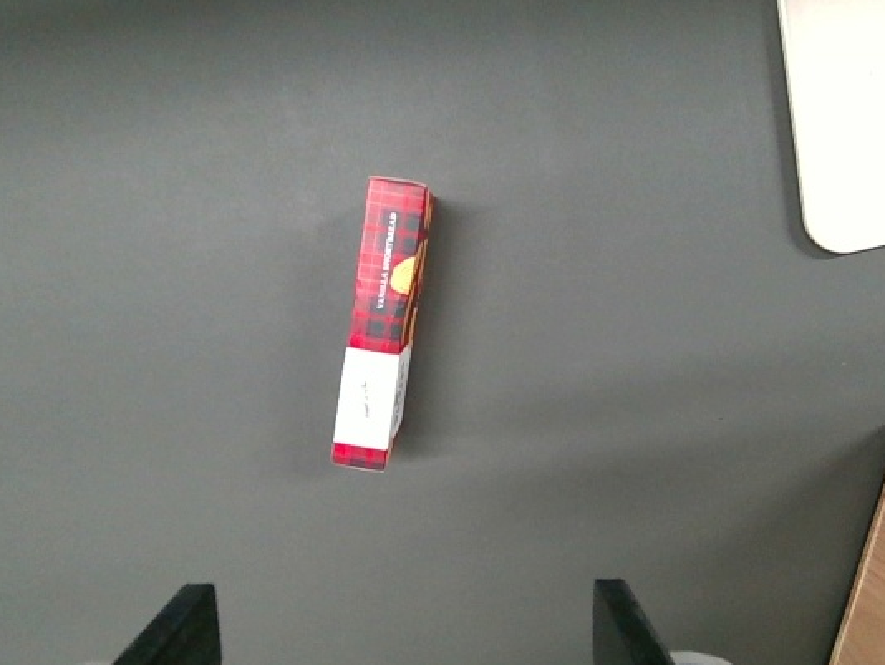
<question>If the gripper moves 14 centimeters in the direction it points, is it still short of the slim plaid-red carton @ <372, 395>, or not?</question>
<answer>Yep</answer>
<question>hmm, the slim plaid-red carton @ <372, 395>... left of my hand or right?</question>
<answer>Confirmed: left.</answer>
